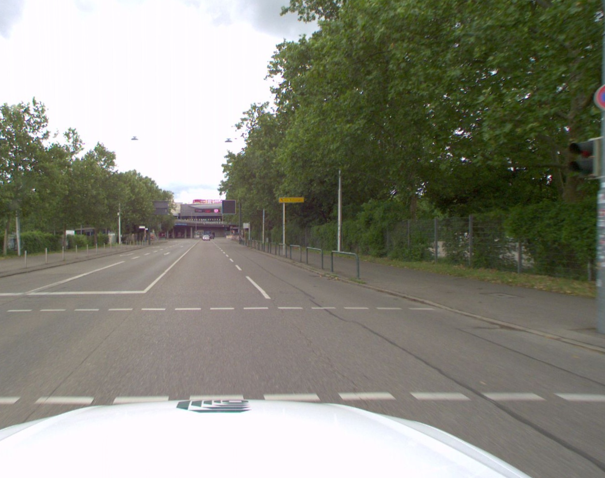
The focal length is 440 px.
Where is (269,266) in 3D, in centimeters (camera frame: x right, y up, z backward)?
(-177, -133, -2159)

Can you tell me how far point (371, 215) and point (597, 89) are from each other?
64.6 feet

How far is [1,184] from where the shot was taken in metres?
22.1

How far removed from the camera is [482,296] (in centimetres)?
1136

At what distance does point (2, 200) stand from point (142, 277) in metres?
15.0

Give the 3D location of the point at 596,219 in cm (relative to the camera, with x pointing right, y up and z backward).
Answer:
(701, 49, -1280)

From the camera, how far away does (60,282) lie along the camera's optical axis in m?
13.6

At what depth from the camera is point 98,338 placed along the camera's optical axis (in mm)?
6013

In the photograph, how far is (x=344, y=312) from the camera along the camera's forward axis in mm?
8976

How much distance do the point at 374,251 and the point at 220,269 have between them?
10.3 metres

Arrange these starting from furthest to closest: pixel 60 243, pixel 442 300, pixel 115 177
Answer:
pixel 115 177 > pixel 60 243 > pixel 442 300

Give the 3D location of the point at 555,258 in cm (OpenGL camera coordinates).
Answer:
(727, -56, -1520)

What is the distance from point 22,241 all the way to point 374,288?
27.1 m

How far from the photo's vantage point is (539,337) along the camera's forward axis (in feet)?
25.3

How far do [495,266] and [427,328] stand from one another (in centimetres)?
1038

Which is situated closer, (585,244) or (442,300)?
(442,300)

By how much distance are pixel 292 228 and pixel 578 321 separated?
41.8 meters

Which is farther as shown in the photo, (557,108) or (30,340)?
(557,108)

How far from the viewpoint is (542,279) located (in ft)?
46.0

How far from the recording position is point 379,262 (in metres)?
23.0

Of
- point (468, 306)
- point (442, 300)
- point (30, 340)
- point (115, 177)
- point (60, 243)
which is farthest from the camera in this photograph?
point (115, 177)

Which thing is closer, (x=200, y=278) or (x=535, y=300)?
(x=535, y=300)

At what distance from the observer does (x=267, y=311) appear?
8.81m
